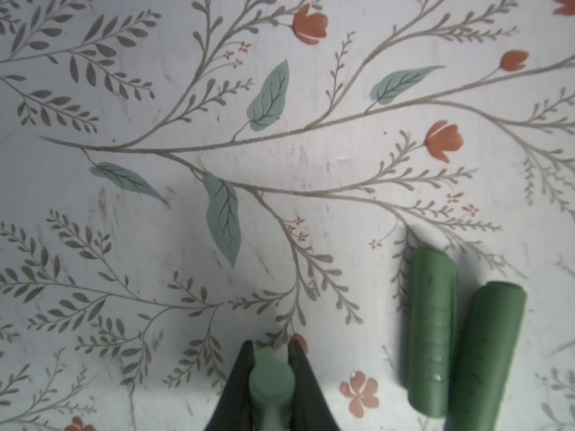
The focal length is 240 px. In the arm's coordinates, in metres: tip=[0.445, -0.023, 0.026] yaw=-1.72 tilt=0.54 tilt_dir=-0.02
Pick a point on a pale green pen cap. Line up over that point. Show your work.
Pale green pen cap: at (271, 379)
Going straight down, the gripper lands at: (269, 352)
Error right in the picture: about 0.002 m
Error up in the picture: about 0.001 m
Picture right, in the arm's axes = (cos(yaw), sin(yaw)) = (cos(-1.72), sin(-1.72)) = (-0.149, -0.989)
Picture up, in the arm's axes = (-sin(yaw), cos(yaw)) = (0.989, -0.149)
Move = error right * picture right + error up * picture up = 0.002 * (-0.149, -0.989) + 0.001 * (0.989, -0.149) = (0.001, -0.002) m
Goal = tip + move = (0.445, -0.023) + (0.001, -0.002) = (0.446, -0.025) m
Distance to move = sqrt(0.001^2 + (-0.002)^2) = 0.002 m
Lined up before the move (within 0.02 m)? 0.002 < 0.02, so yes
